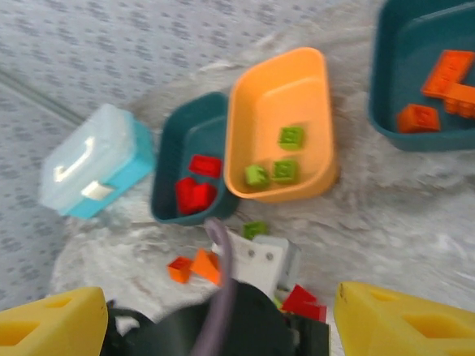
Question: Along the image's horizontal, which way should someone push the orange oblong brick at <416, 117> to move it toward the green brick at <291, 135>, right or left? Answer in JSON.
Answer: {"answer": "left"}

Question: Is the orange oblong brick at <416, 117>'s pixel x-coordinate greater than half the image width? Answer in JSON.
Answer: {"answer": "yes"}

